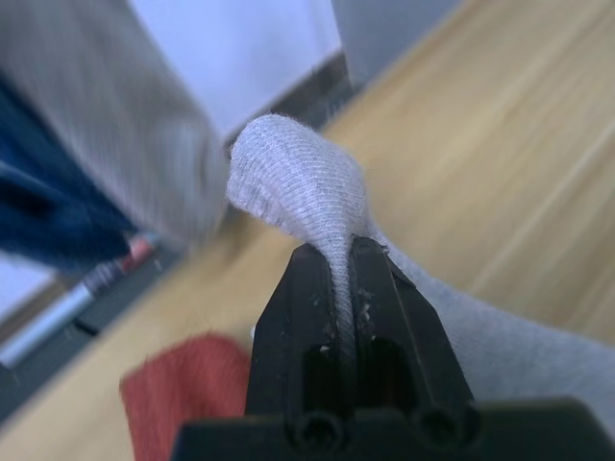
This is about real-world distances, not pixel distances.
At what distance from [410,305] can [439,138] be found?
0.466ft

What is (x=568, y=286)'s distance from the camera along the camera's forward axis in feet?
0.47

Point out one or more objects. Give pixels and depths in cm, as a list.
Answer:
- table (500, 125): 18.6 cm
- grey sock (299, 187): 9.3 cm

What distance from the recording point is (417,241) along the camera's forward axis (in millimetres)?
166

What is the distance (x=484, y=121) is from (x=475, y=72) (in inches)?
1.49

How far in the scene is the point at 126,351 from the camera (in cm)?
17.3

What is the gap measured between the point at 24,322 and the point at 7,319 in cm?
4.0

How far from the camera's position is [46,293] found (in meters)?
0.97

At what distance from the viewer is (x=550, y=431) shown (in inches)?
1.80

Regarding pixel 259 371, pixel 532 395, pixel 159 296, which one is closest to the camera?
pixel 259 371

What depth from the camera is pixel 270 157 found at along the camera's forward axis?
9.8 cm

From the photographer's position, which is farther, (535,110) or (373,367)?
(535,110)

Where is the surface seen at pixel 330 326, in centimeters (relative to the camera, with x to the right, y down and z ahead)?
(0.4, 1.7, 6.5)

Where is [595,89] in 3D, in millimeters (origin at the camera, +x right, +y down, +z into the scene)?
(140, -69, 183)

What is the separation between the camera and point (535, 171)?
0.17 metres

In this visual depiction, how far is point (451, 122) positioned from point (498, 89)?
33 millimetres

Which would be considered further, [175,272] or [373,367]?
[175,272]

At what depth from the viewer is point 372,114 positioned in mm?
209
